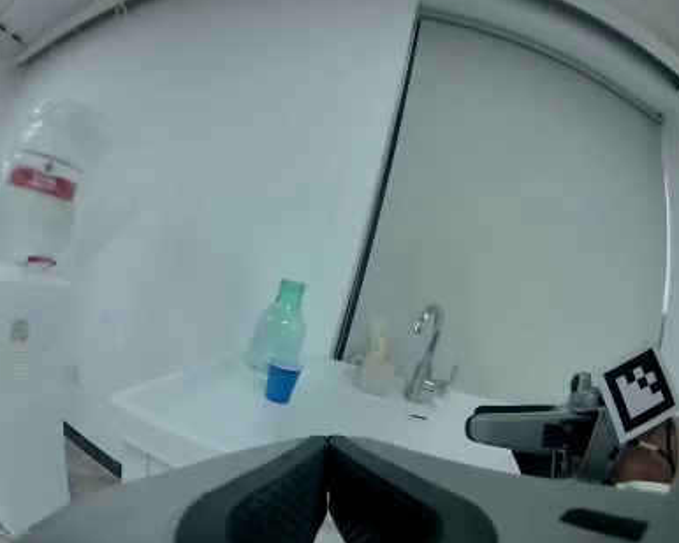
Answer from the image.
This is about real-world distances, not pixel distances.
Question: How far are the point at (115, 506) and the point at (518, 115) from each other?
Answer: 148.8 centimetres

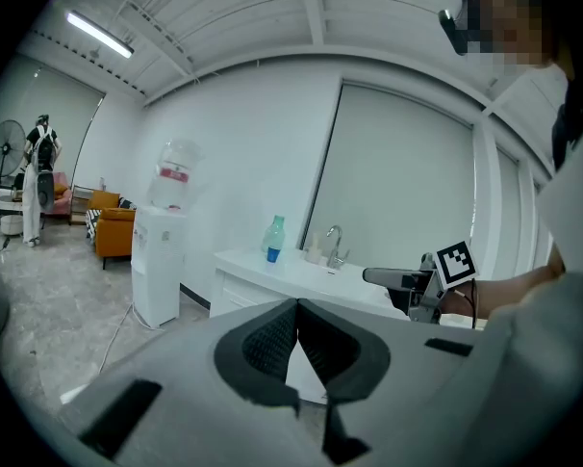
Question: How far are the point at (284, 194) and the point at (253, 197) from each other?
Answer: 25.0 centimetres

